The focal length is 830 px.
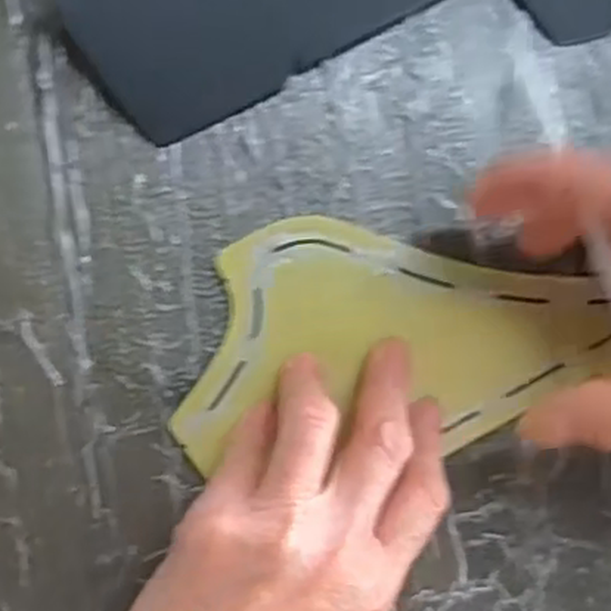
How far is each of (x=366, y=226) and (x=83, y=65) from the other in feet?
0.375

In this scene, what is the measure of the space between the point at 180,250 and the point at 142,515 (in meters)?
0.097

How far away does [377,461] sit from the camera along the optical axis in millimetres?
255

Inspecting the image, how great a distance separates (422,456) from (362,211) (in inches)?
3.73

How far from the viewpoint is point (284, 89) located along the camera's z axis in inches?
12.60

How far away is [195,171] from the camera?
1.016 ft

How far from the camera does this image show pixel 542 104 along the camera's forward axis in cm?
29.2

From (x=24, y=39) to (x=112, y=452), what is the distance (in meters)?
0.146

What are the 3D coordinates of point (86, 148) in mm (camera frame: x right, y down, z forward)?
(-78, -53, 305)

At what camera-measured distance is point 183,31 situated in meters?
0.314

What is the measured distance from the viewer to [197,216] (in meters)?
0.308

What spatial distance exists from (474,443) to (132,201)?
0.153 meters

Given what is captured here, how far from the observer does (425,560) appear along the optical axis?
298 mm

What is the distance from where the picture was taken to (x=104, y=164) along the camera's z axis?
30.5 cm

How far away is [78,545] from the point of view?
11.04 inches

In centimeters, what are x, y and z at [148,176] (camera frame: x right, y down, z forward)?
(-5.7, -4.4, 30.7)

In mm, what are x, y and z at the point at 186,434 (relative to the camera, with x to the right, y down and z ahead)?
(-43, 47, 291)
